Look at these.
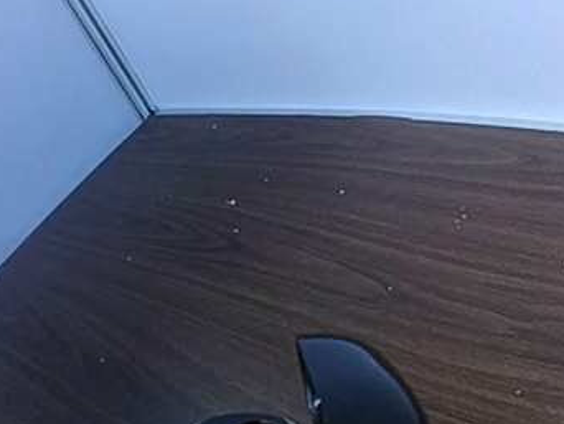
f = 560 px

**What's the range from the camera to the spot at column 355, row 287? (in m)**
The camera is 0.483 m from the spot at column 355, row 287.

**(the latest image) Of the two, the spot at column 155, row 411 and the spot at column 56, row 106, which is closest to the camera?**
It's the spot at column 155, row 411.

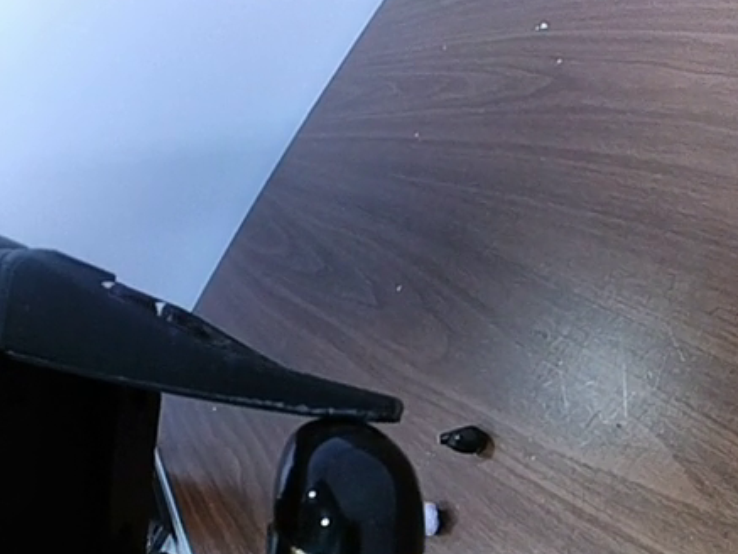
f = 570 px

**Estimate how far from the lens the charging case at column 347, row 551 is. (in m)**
Around 0.069 m.

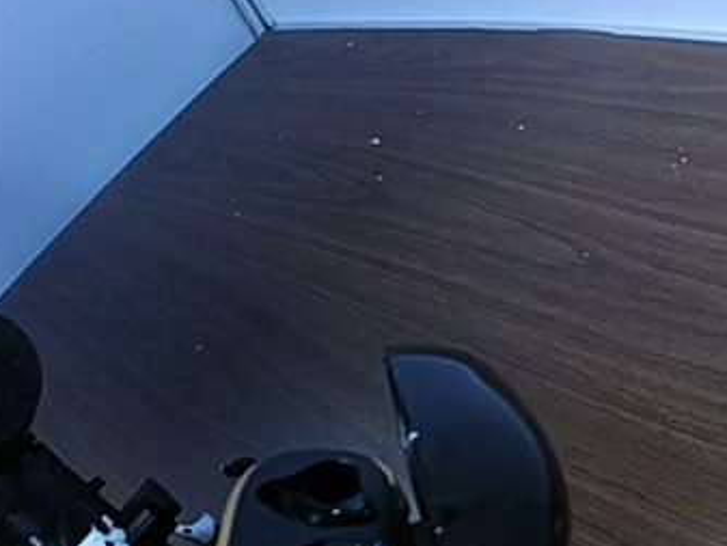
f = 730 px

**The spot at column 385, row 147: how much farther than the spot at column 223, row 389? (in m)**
Depth difference is 0.114 m.

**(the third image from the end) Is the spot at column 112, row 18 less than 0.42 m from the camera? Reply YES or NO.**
NO

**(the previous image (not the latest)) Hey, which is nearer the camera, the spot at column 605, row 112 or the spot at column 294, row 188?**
The spot at column 605, row 112.

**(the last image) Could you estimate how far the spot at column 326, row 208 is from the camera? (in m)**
Close to 0.607 m.

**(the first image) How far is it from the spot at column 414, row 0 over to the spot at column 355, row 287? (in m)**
Around 0.314 m.

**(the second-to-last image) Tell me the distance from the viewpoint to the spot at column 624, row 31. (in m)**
0.339 m.

